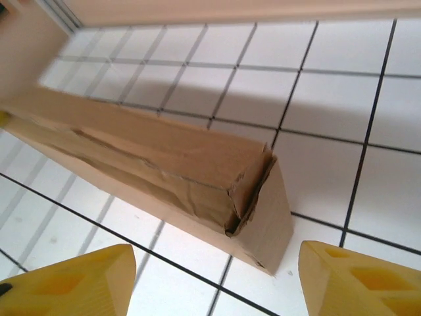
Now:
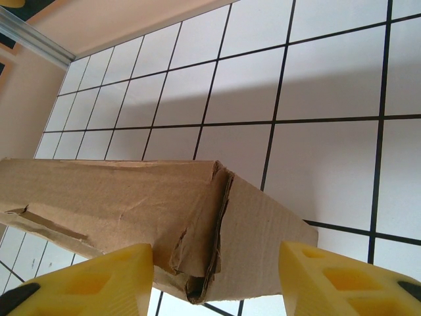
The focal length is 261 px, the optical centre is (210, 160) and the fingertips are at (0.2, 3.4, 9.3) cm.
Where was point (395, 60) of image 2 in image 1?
[380, 110]
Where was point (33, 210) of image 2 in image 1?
[90, 133]
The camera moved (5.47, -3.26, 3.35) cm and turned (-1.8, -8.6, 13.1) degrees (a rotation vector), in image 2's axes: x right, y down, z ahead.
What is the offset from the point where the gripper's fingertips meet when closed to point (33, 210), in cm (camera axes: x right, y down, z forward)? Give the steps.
Same point in image 1: (90, 133)
Lens distortion: small
Without the rotation = (90, 133) rotated by (1.8, 8.6, -13.1) degrees = (131, 149)
Disparity in x = 131 - 33 = 98 px
Pixels from centre = 131 - 210 = -79 px
Depth = (focal length * move right - pixels from centre * move ahead) / disparity = (261 * 5.47 - (-79) * 3.35) / 98 = (1427.67 - (-264.65)) / 98 = 1692.32 / 98 = 17.3 cm
Right of the camera: about -11.9 cm
Down from the camera: about 3.4 cm
Offset = (right, down, depth) - fingertips = (-11.9, 3.4, 17.3) - (0.2, 3.4, 9.3) = (-12.1, 0.0, 8.0) cm
Between the fingers? no
